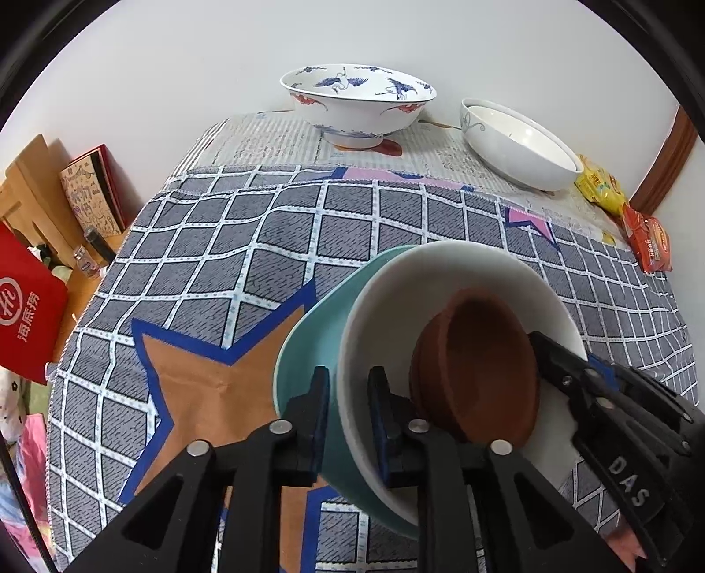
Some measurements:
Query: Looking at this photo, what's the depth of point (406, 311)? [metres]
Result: 0.122 m
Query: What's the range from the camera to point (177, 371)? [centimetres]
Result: 12.9 cm
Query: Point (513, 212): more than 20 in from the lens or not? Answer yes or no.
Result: No
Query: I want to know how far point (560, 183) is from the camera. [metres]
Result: 0.235 m
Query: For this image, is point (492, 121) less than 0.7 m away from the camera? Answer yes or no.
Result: Yes
